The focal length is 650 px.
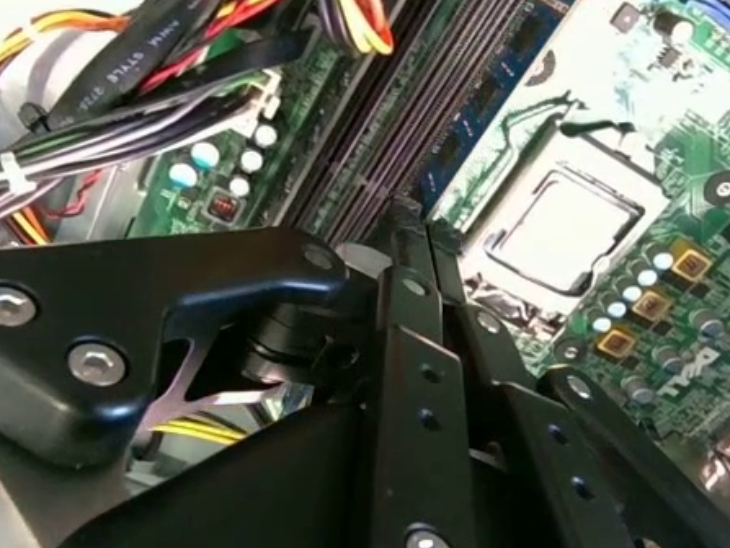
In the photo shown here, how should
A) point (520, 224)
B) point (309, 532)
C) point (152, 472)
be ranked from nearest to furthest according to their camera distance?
point (309, 532)
point (520, 224)
point (152, 472)

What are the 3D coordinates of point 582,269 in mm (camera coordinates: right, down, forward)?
(70, -1, 209)

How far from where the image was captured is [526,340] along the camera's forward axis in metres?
0.229

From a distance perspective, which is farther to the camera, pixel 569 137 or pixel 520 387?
pixel 569 137

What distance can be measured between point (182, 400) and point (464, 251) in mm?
126

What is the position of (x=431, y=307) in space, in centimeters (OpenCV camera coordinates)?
(1.2, 0.6, 12.0)

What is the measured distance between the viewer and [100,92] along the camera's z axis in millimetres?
127

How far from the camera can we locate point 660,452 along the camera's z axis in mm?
109

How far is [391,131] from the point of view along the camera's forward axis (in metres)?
0.185

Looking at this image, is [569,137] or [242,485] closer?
[242,485]

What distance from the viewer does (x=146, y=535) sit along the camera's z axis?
0.192 ft

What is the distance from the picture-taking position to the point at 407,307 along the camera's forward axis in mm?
114

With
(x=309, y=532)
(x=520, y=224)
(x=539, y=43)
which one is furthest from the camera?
(x=520, y=224)

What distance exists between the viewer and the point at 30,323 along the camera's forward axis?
0.071 metres

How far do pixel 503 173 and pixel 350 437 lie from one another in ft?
0.426

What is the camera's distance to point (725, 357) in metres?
0.237

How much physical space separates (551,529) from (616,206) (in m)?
0.144

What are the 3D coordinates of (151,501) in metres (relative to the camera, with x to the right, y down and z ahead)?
(-0.021, 0.023, 0.063)

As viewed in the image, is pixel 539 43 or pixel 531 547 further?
pixel 539 43

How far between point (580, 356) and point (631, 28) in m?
0.113

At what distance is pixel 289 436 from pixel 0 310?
36mm

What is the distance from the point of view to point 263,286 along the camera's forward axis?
0.101 meters
